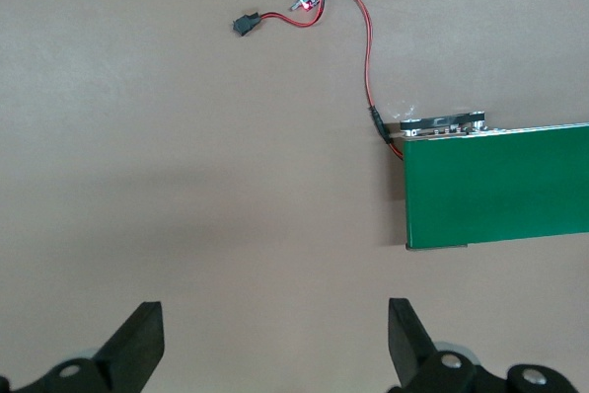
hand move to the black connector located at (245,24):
left by 6.8 cm; up by 22.1 cm; forward by 37.8 cm
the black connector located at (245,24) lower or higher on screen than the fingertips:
higher
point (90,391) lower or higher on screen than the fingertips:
lower
